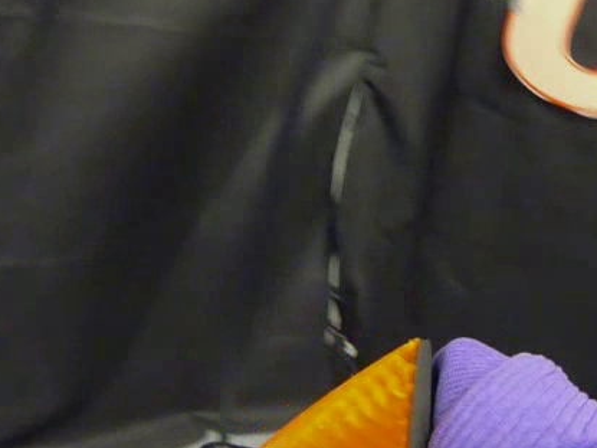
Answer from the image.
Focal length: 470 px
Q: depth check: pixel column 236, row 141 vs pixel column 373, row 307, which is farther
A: Pixel column 373, row 307
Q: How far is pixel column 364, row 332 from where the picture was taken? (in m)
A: 1.137 m
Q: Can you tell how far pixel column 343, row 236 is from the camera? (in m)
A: 1.060 m
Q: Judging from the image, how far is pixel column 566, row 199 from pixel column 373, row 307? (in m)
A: 0.557 m
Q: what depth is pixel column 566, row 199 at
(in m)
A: 0.690 m
